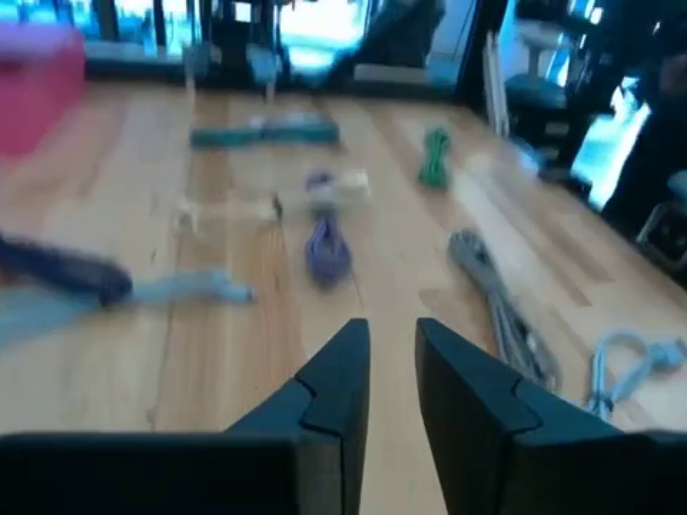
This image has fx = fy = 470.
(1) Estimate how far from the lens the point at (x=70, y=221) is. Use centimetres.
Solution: 35.1 cm
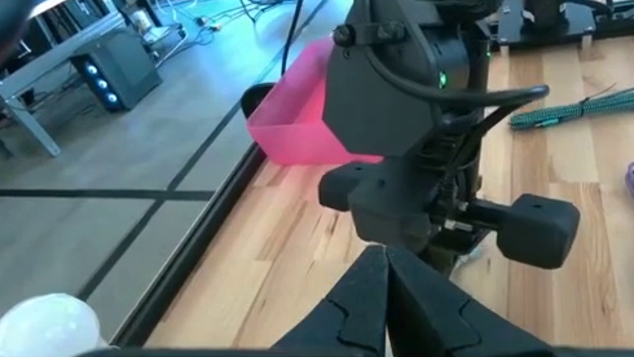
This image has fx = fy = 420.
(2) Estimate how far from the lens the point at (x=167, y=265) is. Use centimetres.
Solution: 47.1 cm
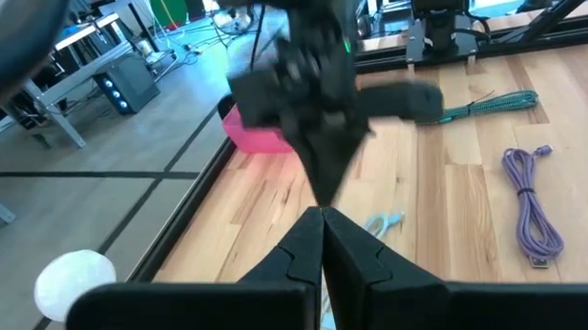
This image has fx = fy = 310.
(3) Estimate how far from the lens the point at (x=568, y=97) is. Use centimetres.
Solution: 43.9 cm
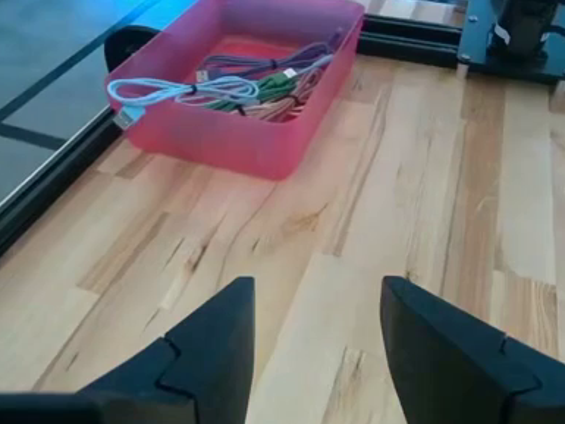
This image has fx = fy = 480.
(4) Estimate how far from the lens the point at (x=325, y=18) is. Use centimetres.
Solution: 56.9 cm
